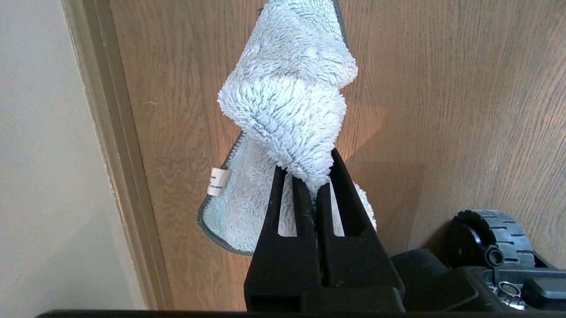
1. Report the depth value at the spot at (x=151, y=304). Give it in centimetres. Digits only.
57.2
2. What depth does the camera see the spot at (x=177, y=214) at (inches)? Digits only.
21.9
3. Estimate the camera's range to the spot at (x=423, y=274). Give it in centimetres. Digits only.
45.1
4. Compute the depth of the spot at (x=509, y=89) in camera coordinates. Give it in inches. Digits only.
17.7
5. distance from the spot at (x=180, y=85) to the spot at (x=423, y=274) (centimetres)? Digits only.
48.4
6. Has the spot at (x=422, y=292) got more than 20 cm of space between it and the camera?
yes
